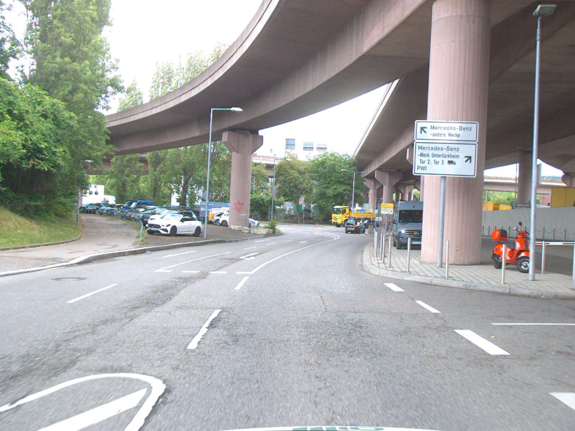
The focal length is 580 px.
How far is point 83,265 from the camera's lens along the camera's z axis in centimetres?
1928

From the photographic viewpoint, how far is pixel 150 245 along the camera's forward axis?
2804 cm

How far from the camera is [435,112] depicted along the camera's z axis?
19487 mm

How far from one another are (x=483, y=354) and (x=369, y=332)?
5.67 feet

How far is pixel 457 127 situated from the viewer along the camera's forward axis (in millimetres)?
17685

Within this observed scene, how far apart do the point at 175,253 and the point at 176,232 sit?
39.8 feet

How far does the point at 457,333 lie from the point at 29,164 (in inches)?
873

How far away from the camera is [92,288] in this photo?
12.6 metres

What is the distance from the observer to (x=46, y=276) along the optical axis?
15459mm

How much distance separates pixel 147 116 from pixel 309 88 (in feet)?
108

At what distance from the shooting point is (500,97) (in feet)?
124

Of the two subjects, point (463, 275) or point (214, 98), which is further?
point (214, 98)

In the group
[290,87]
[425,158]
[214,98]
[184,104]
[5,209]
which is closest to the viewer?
[425,158]

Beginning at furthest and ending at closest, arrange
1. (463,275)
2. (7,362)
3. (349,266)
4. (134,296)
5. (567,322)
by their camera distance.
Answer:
1. (349,266)
2. (463,275)
3. (134,296)
4. (567,322)
5. (7,362)

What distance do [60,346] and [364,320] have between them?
4373mm

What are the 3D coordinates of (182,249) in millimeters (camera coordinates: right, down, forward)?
(-5229, 1621, 29010)

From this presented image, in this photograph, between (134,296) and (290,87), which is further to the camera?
(290,87)

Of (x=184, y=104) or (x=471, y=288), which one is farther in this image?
(x=184, y=104)

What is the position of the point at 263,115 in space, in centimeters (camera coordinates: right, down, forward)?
(-199, -795, 4825)

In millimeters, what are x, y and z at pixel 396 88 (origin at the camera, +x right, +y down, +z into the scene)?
(9200, -10229, 48705)

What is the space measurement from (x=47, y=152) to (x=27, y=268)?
398 inches

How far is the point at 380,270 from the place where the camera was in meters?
16.5

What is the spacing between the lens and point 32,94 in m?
26.9
